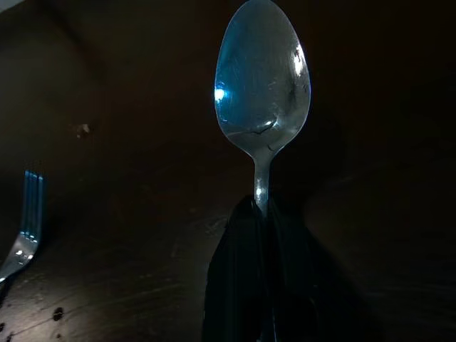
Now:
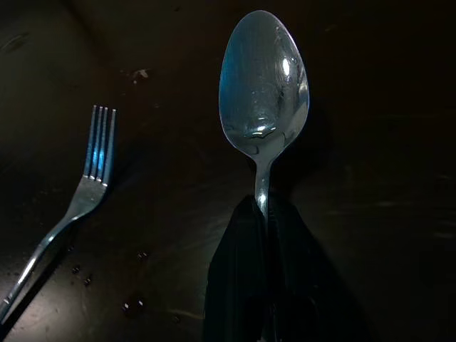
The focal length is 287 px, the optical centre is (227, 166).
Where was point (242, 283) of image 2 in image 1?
on the gripper
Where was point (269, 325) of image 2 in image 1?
on the gripper
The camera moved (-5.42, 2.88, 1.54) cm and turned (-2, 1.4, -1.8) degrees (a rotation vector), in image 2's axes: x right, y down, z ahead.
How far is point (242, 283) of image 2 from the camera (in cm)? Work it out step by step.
In image 1: it moves with the camera, so can't triangulate
Depth by eye ≈ 6.9 cm
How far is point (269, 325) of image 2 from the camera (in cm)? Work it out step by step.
In image 1: it moves with the camera, so can't triangulate
Depth by eye ≈ 6.8 cm
